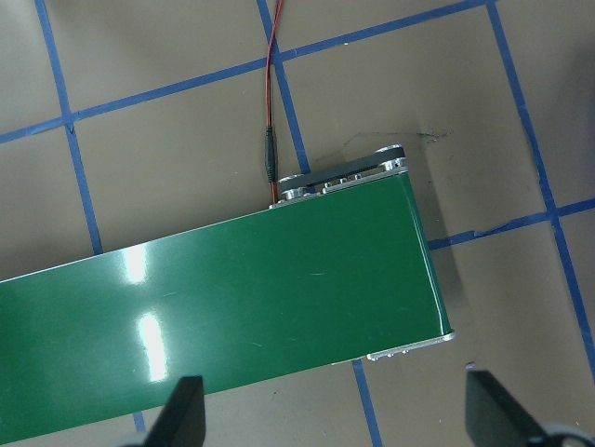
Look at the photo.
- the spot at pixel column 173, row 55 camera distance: 46.9 cm
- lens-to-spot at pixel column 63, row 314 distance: 40.0 cm
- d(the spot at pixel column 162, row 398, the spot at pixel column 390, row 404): 22.9 cm
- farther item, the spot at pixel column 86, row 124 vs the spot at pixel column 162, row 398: the spot at pixel column 86, row 124
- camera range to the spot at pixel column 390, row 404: 44.9 cm
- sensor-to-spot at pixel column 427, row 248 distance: 38.9 cm
